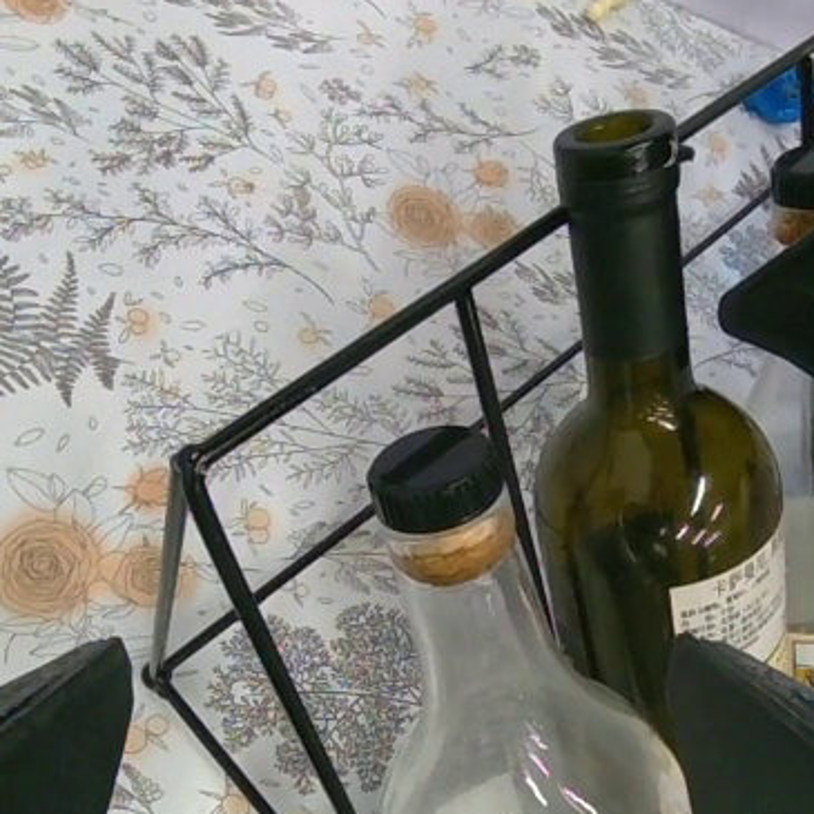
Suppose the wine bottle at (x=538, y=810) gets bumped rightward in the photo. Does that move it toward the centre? no
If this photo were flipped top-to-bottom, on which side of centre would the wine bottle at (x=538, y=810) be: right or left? right
